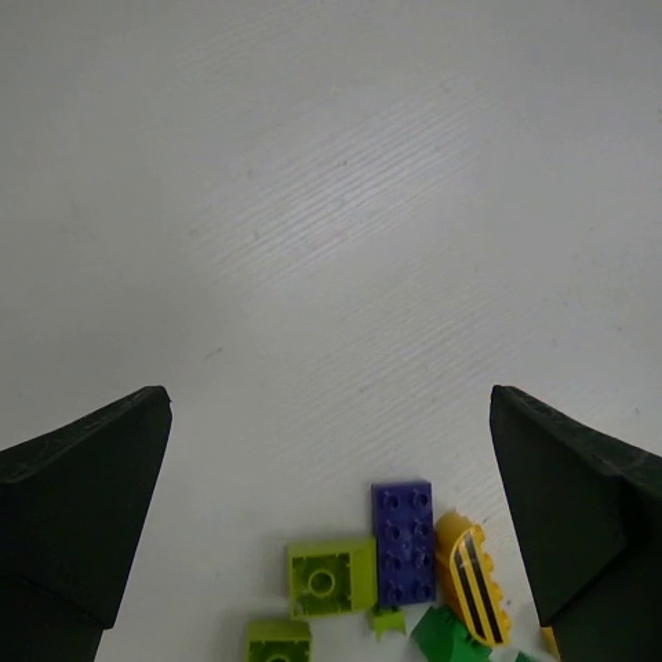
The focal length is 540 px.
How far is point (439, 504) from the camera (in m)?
0.30
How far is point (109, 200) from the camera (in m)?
0.28
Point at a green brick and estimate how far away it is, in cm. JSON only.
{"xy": [333, 575], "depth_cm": 26.8}
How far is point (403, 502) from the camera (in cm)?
28.7
